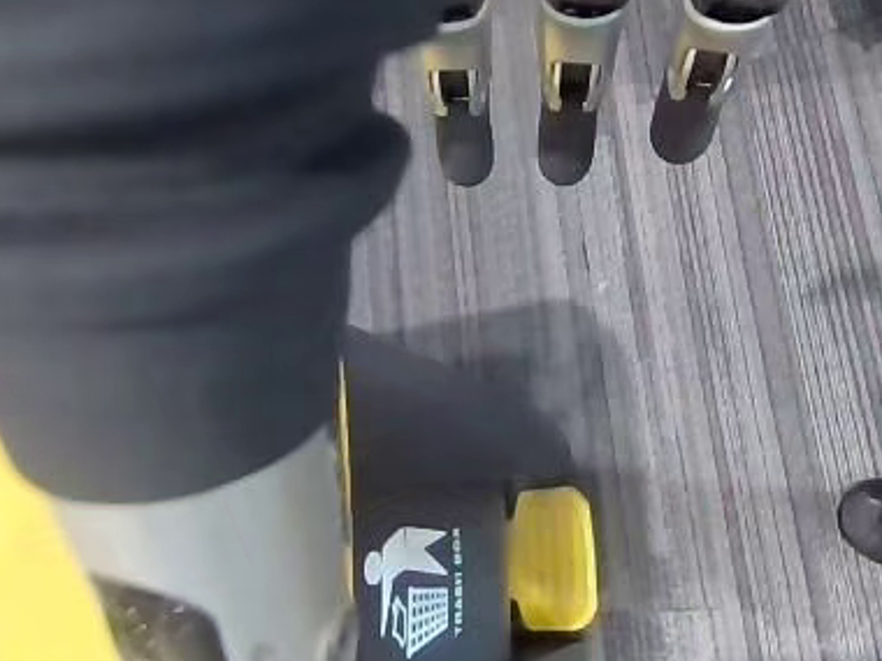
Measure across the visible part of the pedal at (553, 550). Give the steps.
Real size: about 12.0 cm
Edge pixels: (553, 488), (553, 632)
Size in pixels = 632 - 488 = 144 px
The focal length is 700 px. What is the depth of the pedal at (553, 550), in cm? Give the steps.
Distance from the camera = focal length * real size / size in pixels = 700 * 12.0 / 144 = 58.3 cm
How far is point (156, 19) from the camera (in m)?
0.04
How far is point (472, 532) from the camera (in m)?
0.46
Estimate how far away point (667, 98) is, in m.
0.16
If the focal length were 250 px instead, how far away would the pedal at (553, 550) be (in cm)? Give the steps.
Distance from the camera = focal length * real size / size in pixels = 250 * 12.0 / 144 = 20.8 cm
